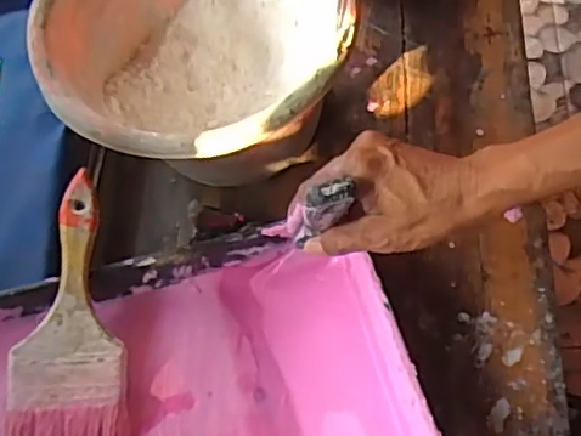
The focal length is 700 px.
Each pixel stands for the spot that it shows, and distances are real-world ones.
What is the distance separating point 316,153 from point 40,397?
1.030ft

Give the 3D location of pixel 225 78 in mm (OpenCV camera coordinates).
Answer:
(-60, -131, 662)

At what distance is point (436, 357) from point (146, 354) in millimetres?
230

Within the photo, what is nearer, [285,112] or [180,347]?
[285,112]

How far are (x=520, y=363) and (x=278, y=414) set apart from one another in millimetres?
201

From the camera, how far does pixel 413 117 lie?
2.149 feet

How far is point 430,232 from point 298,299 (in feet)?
0.600

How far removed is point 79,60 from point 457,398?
413 millimetres

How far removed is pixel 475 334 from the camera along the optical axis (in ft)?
1.865

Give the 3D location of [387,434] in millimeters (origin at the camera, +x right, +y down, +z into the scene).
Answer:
(74, 166, 528)

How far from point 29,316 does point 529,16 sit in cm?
137.9

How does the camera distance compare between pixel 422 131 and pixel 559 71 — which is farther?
pixel 559 71

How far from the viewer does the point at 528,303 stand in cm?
57.2

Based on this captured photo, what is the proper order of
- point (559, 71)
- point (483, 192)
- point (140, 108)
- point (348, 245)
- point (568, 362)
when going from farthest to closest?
point (559, 71) → point (568, 362) → point (140, 108) → point (348, 245) → point (483, 192)

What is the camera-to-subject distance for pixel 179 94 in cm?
63.9

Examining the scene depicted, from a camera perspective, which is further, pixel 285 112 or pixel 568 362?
pixel 568 362

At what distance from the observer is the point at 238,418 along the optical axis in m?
0.514

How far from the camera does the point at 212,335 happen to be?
1.795ft

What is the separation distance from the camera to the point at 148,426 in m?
0.508

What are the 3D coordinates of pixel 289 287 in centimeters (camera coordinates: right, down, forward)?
(0.0, 5.8, 58.2)

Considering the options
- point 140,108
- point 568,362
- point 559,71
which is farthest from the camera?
point 559,71

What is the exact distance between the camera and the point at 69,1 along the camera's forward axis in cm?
58.5

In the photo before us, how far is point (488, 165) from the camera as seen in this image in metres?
0.409
